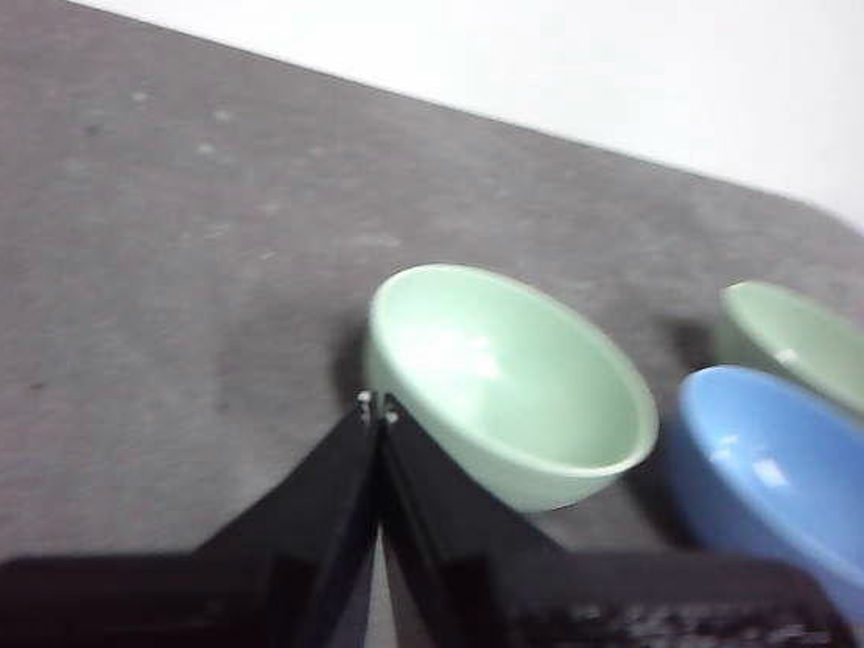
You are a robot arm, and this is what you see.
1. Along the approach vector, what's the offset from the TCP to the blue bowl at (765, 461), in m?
0.222
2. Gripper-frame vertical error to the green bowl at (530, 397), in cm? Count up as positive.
-11.9
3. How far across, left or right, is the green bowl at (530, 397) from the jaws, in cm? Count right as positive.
8.0
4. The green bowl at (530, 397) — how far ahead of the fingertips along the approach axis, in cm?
21.1
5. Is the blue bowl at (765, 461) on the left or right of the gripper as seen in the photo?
right
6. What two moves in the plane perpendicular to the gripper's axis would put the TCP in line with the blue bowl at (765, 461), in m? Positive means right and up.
0.217, -0.166
